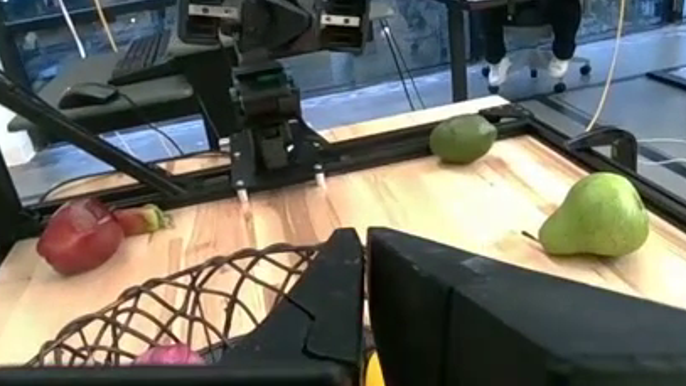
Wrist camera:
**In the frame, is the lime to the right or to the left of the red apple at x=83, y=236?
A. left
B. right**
B.

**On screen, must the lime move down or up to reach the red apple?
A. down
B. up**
A.

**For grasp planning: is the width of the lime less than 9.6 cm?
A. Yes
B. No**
A.

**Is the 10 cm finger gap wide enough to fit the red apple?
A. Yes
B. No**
A.

